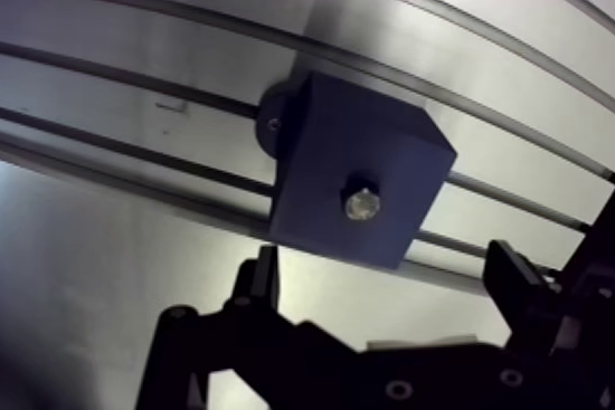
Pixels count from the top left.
[request] The dark blue block — depth? Answer in a sentence.
[reply] The distance between the lens and the dark blue block is 19.2 cm.
[request] How much jaw opening does the small silvery bolt at x=361, y=203 require? Answer in a sentence.
[reply] Edge to edge, the small silvery bolt at x=361, y=203 spans 1.7 cm.
[request] Give me the range from the camera to the small silvery bolt at x=361, y=203. Answer in a sentence.
[reply] The depth at the small silvery bolt at x=361, y=203 is 20.0 cm.
